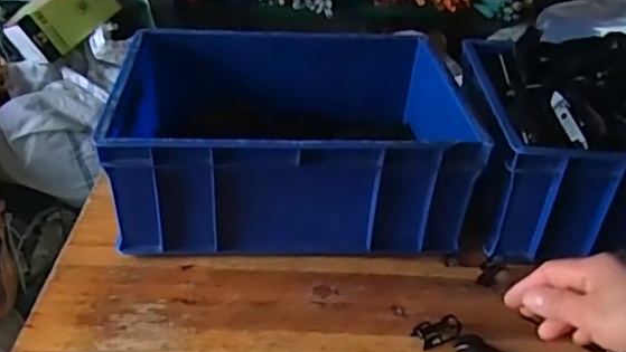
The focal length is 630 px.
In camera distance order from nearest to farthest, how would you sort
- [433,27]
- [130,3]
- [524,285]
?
[524,285], [130,3], [433,27]

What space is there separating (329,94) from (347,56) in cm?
4.9

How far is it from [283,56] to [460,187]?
0.262 metres

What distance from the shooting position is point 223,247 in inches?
22.77

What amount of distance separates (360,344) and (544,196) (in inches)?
8.32

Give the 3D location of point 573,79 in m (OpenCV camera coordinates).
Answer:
(0.254, -0.093, 0.623)

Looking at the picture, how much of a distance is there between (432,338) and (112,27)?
4.168 feet

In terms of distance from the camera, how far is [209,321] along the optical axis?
1.696 ft

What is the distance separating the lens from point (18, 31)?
151.0cm

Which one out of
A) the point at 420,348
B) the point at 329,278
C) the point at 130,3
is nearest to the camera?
the point at 420,348

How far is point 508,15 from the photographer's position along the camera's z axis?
182.8 cm

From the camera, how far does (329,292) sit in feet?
1.822

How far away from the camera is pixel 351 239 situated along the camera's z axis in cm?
58.8

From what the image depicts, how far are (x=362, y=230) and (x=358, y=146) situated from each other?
3.68 inches

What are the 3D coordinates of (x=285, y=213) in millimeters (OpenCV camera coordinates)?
(-25, 35, 564)

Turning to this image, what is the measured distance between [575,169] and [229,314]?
0.319 m

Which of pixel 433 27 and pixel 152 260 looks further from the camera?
pixel 433 27

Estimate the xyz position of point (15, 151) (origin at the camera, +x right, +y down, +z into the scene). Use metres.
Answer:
(-0.670, -0.055, 1.393)

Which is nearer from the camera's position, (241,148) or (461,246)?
(241,148)

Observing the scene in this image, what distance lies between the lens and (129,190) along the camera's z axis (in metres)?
0.536

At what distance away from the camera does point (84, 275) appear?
55.3cm

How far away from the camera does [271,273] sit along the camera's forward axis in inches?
22.58

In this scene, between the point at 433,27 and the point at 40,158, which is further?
the point at 433,27
